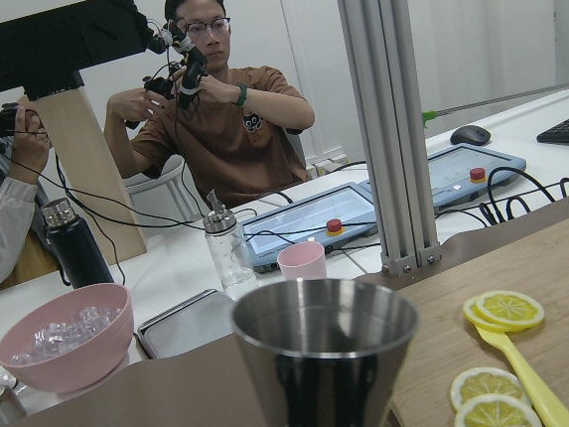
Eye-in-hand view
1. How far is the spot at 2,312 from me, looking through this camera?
~99.5cm
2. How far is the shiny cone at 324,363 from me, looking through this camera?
~14.9cm
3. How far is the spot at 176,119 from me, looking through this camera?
~143.9cm
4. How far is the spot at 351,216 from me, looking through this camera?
~92.0cm
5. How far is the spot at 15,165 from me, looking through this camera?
~107.0cm
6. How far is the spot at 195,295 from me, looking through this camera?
~85.2cm
